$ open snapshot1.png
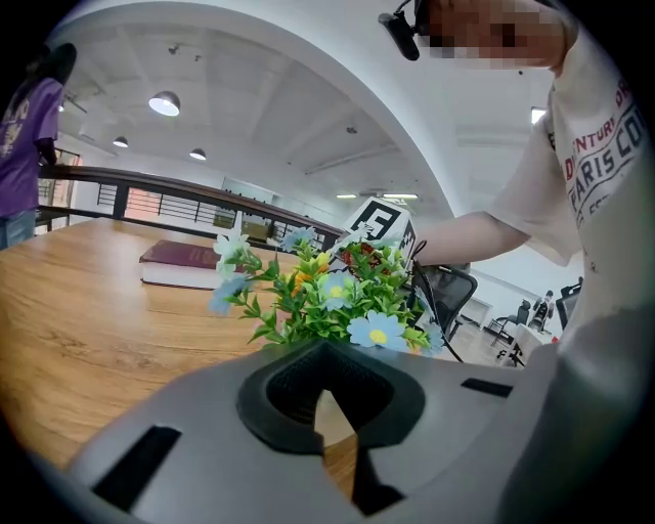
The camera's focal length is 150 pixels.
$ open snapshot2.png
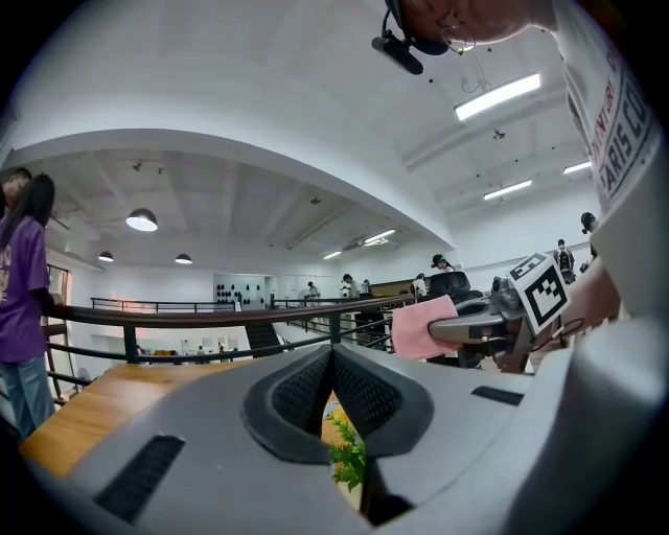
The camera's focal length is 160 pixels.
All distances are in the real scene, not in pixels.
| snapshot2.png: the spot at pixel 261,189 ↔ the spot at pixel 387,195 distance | 2642 mm |
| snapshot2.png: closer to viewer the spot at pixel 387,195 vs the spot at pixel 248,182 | the spot at pixel 387,195 |
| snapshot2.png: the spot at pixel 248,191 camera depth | 3056 mm |
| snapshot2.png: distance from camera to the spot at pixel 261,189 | 3074 mm |
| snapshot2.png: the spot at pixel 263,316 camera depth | 823 mm |
